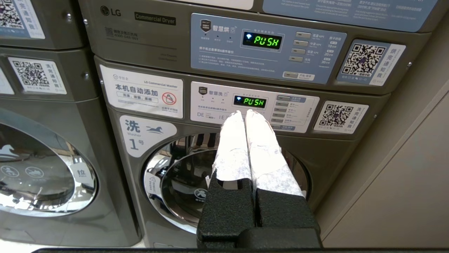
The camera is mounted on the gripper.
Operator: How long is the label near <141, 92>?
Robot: About 18.5 centimetres
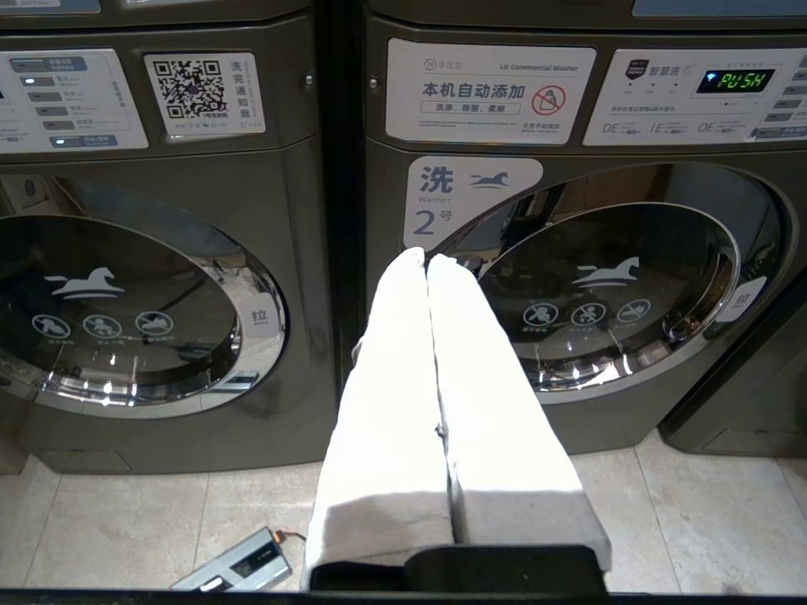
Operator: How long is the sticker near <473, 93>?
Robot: About 19.0 centimetres
